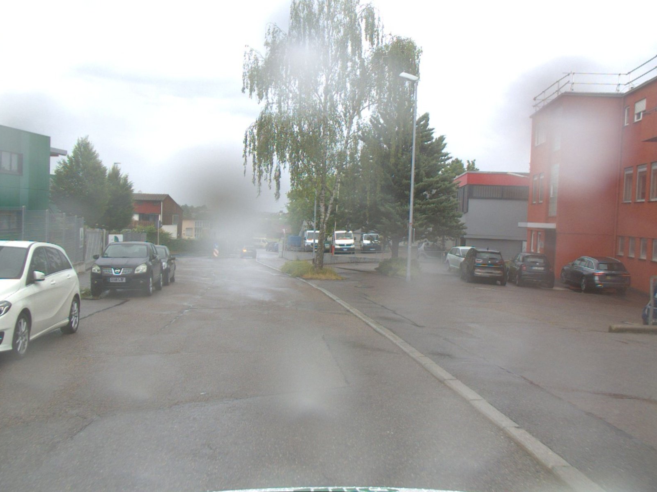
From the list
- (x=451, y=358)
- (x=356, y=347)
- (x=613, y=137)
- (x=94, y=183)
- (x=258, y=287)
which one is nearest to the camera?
(x=451, y=358)

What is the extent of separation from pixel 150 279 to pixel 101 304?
262 cm

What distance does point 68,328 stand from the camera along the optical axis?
37.2 ft

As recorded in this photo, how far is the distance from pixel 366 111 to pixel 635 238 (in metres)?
14.6

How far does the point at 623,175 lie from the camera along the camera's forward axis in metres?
34.7

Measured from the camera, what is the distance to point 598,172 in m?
35.3

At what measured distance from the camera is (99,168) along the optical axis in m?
49.6

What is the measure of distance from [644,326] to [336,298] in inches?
371

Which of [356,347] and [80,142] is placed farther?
[80,142]

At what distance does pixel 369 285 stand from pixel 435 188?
26.0ft

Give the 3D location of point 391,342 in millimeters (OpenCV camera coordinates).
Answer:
(1029, 1510, 10838)

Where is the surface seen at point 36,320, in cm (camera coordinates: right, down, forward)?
(-419, 101, 942)

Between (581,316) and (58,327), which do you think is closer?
(58,327)

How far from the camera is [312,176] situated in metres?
31.5

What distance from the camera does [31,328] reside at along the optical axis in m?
9.22

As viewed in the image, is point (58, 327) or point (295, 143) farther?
point (295, 143)

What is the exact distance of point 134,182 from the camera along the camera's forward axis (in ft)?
197

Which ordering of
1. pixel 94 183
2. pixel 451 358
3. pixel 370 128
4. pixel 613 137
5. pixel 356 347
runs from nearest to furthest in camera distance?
pixel 451 358, pixel 356 347, pixel 370 128, pixel 613 137, pixel 94 183

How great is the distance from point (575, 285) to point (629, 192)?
5936mm

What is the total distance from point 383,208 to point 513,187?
19.3 metres

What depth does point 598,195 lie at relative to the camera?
3533cm

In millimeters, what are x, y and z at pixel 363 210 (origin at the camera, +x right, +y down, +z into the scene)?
(1917, -1841, 36557)

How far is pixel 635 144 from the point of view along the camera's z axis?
3325cm
